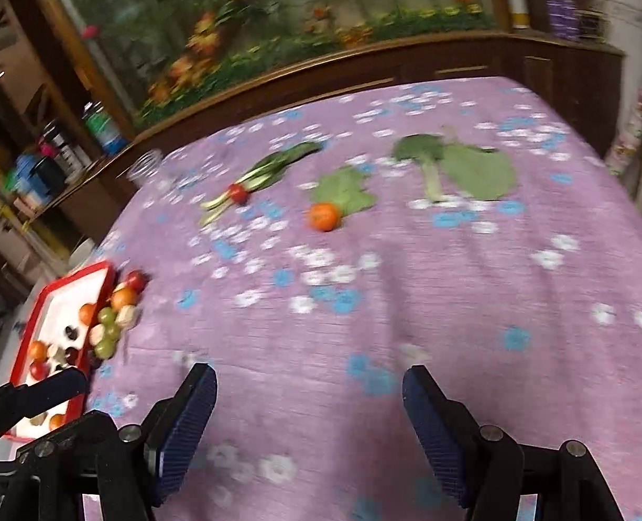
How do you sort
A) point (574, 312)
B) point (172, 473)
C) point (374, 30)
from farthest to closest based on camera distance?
point (374, 30)
point (574, 312)
point (172, 473)

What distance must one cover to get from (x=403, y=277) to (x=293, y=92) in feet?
3.882

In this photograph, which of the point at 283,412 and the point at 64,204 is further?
the point at 64,204

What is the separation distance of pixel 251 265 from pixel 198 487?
23.6 centimetres

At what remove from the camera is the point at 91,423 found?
10.1cm

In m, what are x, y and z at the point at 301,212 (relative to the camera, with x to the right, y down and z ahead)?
(-0.024, -0.059, 0.393)

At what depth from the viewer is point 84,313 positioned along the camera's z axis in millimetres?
360

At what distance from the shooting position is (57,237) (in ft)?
5.553

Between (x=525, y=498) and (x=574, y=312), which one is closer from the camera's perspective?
(x=525, y=498)

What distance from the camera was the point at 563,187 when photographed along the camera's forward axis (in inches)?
11.47

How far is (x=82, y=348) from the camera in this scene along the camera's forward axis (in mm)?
318

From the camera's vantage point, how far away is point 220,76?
46.97 inches

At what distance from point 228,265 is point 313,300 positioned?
130 mm

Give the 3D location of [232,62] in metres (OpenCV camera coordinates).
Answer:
(-0.370, -0.869, 1.174)

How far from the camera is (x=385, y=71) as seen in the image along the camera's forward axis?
1134 mm

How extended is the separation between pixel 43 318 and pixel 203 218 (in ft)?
1.217

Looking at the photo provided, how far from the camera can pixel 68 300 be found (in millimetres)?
439

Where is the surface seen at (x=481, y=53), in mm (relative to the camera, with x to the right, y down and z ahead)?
(673, -878, 1021)

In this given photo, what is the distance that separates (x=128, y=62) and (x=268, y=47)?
674 mm

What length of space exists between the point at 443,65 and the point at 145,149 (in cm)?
141.1

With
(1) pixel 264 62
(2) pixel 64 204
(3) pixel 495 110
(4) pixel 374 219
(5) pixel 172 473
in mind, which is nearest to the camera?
(5) pixel 172 473

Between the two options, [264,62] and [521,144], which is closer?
[521,144]

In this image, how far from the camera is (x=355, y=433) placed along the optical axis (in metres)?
0.201
